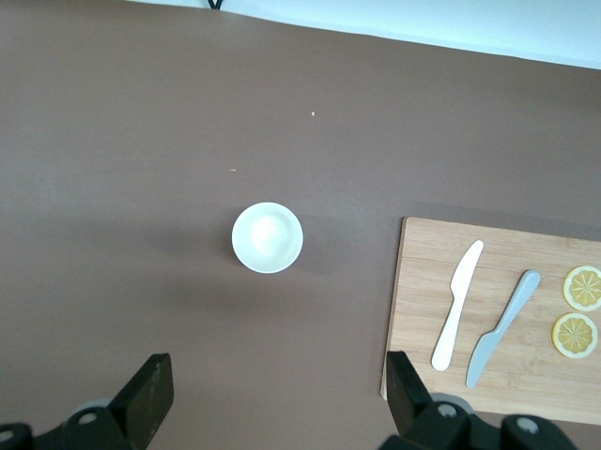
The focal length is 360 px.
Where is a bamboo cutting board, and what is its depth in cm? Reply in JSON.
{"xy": [529, 379], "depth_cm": 46.8}
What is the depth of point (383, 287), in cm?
47.7
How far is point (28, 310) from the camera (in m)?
0.459
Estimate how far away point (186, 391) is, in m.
0.466
